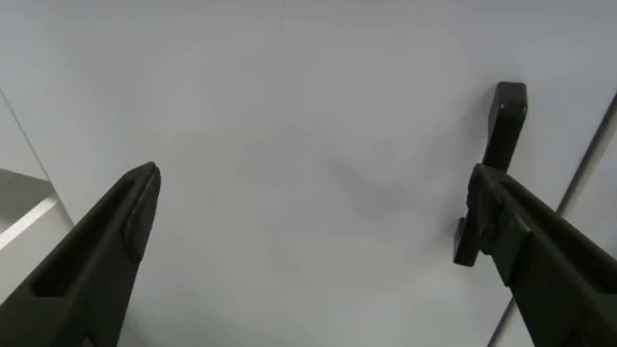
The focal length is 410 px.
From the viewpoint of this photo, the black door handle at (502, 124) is 18 cm away.
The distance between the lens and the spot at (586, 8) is 16 cm.
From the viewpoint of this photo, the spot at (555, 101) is 19 cm away.
